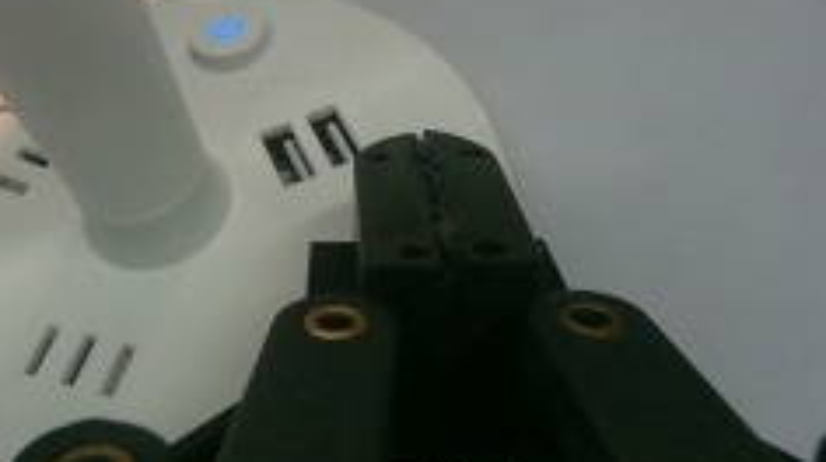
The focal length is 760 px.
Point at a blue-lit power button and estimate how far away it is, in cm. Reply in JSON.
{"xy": [229, 40], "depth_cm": 14.5}
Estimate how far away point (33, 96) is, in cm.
9.2
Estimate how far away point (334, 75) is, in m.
0.140
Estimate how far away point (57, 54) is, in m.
0.087
